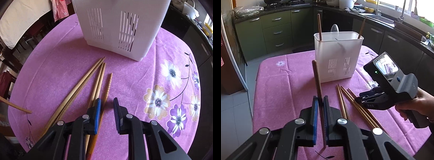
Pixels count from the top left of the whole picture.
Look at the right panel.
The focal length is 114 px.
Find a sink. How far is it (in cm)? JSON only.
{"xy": [385, 19], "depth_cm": 111.8}
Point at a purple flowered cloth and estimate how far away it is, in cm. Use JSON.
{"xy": [284, 80], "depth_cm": 39.8}
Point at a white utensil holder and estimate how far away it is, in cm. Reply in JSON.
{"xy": [337, 59], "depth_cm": 33.9}
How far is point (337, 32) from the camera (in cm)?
34.2
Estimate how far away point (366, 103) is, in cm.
23.8
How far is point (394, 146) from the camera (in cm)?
4.7
